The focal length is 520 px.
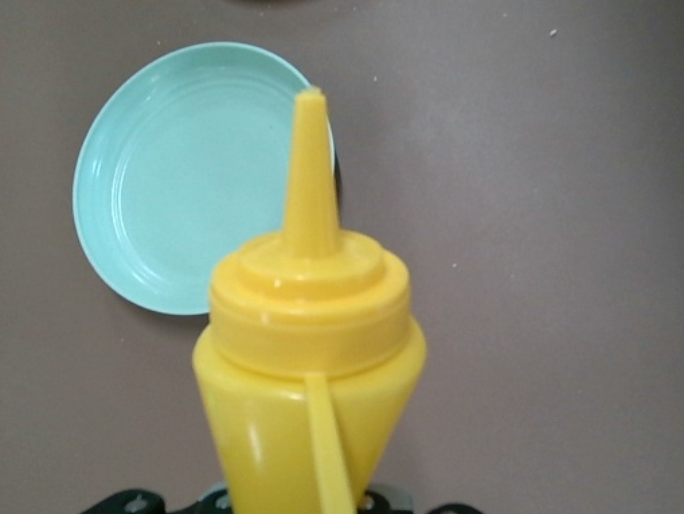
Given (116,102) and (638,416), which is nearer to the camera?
(638,416)

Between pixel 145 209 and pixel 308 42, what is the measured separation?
0.174 metres

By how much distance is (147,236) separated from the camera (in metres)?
0.385

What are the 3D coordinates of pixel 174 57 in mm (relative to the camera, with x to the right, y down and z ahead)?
(-124, -147, 392)

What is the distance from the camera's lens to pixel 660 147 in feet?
1.057

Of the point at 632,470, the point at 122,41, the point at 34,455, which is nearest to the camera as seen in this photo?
the point at 632,470

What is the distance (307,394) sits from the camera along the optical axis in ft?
0.303

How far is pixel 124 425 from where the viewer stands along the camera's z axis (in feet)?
1.206

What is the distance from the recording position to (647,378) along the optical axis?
29.6 centimetres

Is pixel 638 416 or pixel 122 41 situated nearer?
pixel 638 416

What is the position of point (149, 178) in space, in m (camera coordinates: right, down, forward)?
(-0.144, -0.059, 0.396)

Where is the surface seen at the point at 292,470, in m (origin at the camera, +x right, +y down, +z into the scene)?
(-0.009, 0.040, 0.096)

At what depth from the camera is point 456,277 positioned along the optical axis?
335mm

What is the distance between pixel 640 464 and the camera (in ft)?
0.943

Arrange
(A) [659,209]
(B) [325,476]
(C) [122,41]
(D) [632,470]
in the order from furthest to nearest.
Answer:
(C) [122,41], (A) [659,209], (D) [632,470], (B) [325,476]

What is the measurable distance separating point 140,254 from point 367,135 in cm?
18.4

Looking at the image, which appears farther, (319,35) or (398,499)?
(319,35)

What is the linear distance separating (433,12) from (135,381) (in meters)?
0.342

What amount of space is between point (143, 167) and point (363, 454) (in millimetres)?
351

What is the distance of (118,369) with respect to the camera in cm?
37.8

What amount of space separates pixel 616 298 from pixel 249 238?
0.792 feet

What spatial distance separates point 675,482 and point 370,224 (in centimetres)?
23.9

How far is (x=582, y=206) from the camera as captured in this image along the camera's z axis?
0.326 m
